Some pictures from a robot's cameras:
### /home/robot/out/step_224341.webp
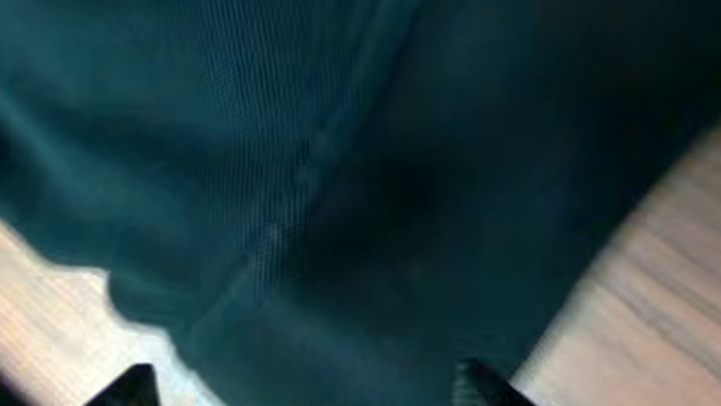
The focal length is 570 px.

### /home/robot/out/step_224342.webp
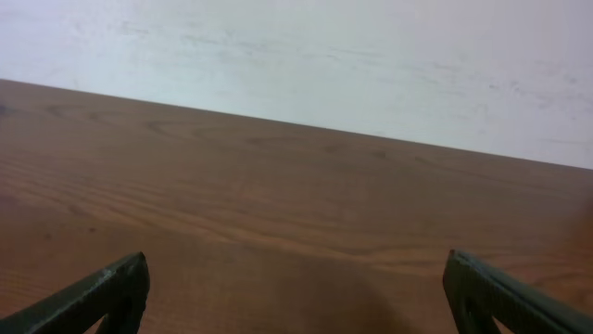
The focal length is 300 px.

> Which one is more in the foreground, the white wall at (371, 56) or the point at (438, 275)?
The point at (438, 275).
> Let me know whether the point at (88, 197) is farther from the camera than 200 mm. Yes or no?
Yes.
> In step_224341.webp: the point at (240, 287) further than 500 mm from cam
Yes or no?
No.
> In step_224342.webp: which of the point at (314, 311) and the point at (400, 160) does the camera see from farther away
The point at (400, 160).
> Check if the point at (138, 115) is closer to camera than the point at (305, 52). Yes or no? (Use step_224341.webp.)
No.
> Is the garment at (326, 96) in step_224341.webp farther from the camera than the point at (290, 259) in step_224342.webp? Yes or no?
No.
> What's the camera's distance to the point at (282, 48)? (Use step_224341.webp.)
~160 mm.
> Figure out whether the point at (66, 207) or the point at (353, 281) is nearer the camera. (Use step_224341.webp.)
The point at (353, 281).
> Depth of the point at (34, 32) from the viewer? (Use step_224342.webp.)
~588 mm.
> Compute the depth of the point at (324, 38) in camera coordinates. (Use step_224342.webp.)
~527 mm.
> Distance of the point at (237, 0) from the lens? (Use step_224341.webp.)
~160 mm.
